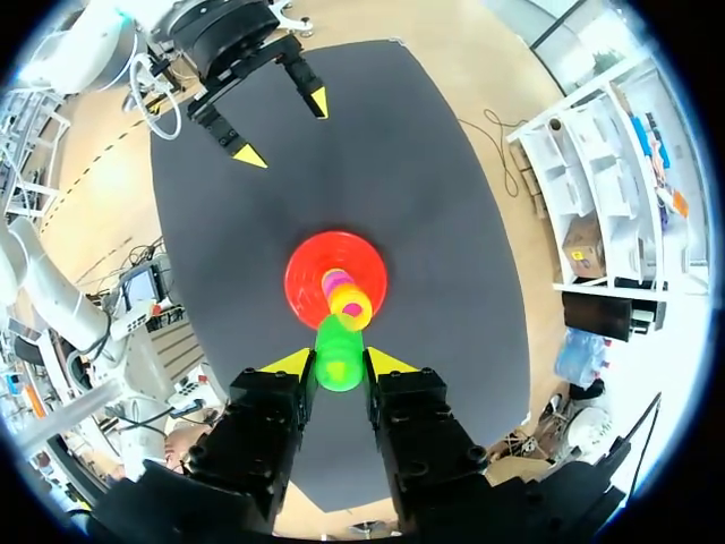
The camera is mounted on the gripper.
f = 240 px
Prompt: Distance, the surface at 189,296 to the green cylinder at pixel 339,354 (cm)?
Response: 40.9 cm

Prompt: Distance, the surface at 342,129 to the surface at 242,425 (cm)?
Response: 46.4 cm

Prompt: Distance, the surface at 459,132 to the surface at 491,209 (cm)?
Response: 18.3 cm

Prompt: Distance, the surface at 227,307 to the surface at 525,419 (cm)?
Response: 87.4 cm

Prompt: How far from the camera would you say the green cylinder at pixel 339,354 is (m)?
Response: 0.104 m

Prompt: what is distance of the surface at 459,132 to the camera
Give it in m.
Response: 0.426 m

